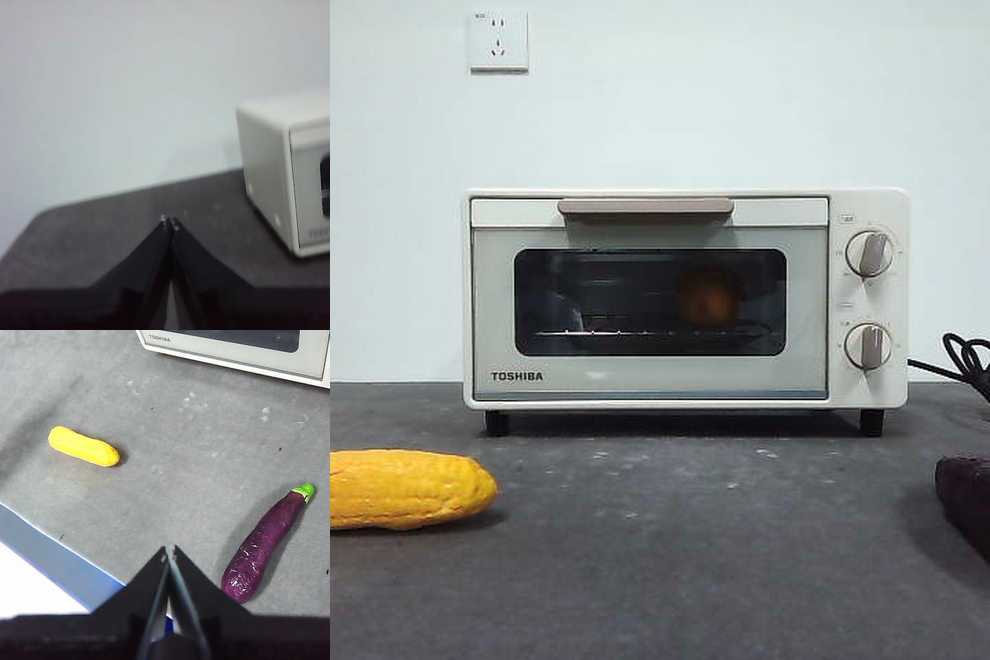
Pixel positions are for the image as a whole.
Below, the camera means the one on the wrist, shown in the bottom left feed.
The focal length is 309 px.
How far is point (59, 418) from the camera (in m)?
0.561
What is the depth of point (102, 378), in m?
0.574
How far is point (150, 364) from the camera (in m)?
0.554
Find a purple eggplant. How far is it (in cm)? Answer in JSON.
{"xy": [265, 542], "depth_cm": 33.6}
